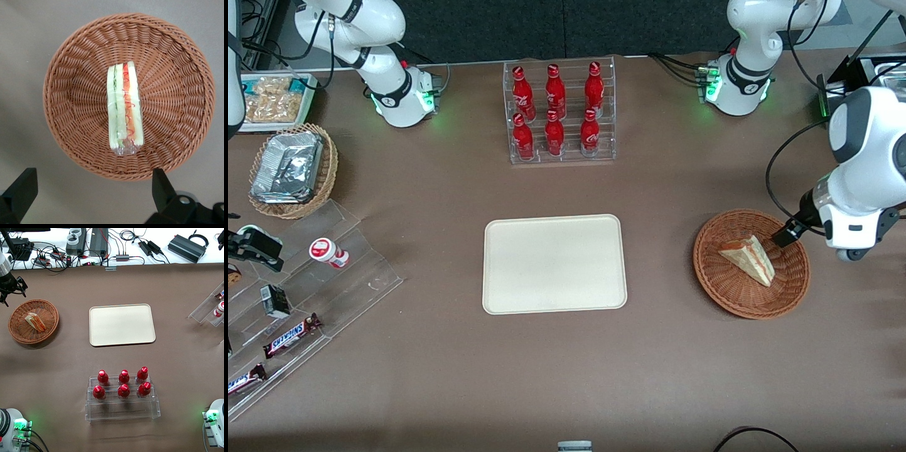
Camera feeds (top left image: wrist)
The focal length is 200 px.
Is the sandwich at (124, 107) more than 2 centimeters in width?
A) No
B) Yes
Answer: B) Yes
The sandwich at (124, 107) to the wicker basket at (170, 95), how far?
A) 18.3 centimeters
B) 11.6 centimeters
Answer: B) 11.6 centimeters
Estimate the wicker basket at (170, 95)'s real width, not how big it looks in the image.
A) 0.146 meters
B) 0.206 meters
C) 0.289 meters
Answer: C) 0.289 meters
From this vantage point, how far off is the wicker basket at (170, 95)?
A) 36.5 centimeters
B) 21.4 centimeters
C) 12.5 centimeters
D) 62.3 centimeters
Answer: A) 36.5 centimeters
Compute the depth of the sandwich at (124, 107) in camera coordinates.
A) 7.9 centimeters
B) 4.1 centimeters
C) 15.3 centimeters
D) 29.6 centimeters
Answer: D) 29.6 centimeters
